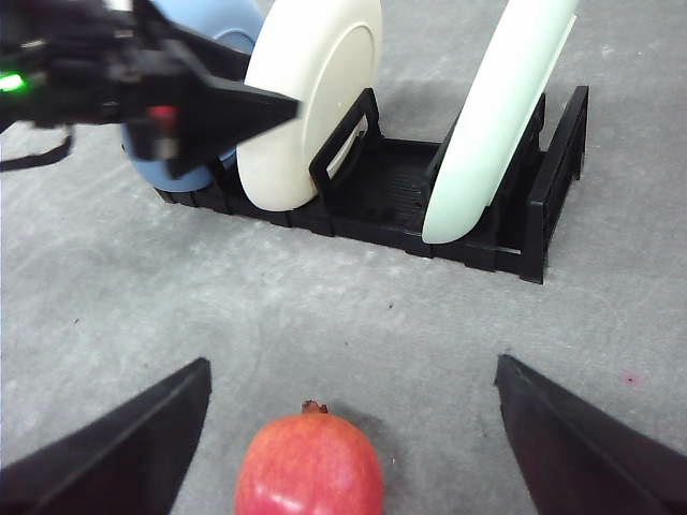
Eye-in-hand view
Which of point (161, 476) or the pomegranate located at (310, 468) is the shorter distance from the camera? point (161, 476)
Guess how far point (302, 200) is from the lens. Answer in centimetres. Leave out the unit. 39.3
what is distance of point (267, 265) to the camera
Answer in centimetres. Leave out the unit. 42.9
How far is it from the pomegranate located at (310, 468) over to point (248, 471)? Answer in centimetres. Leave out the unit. 3.4
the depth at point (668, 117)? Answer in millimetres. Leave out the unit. 397
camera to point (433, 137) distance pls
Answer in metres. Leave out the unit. 0.469
